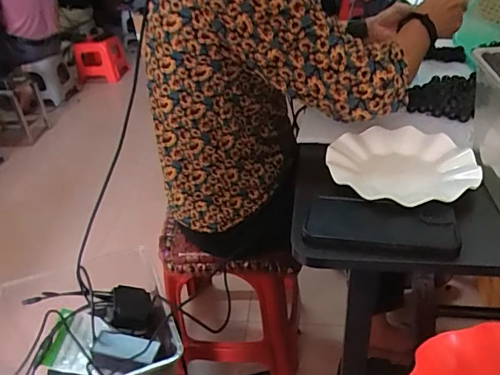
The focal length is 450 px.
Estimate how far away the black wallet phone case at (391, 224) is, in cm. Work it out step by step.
Opposite edges: (304, 224), (458, 232)
True size ≈ 17.3 cm
Size in the image = sqrt((458 - 304)^2 + (232 - 224)^2) = 154 px
Depth = focal length * true size / size in the image = 450 * 17.3 / 154 = 50.6 cm
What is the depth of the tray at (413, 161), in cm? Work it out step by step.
Opposite edges: (327, 166), (480, 166)
True size ≈ 20.1 cm
Size in the image = 480 - 327 = 153 px
Depth = focal length * true size / size in the image = 450 * 20.1 / 153 = 59.1 cm
